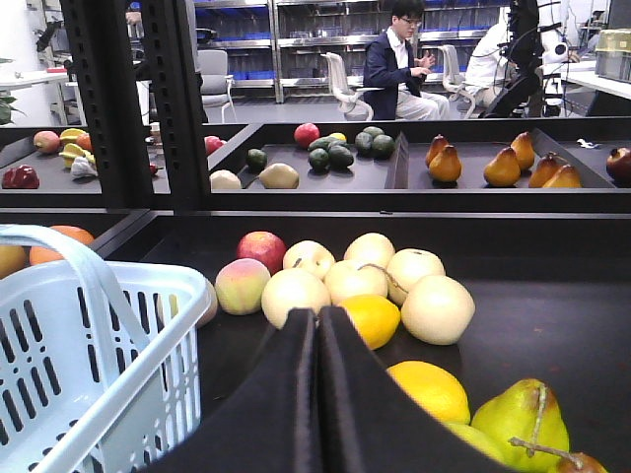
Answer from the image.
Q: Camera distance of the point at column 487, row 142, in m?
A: 1.524 m.
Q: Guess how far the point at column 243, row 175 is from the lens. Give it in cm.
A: 129.4 cm.
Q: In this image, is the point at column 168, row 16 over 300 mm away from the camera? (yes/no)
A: Yes.
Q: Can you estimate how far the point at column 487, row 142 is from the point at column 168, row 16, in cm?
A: 108.0 cm.
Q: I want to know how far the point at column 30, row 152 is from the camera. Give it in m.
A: 1.657 m.
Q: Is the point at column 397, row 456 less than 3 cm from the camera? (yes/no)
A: No.
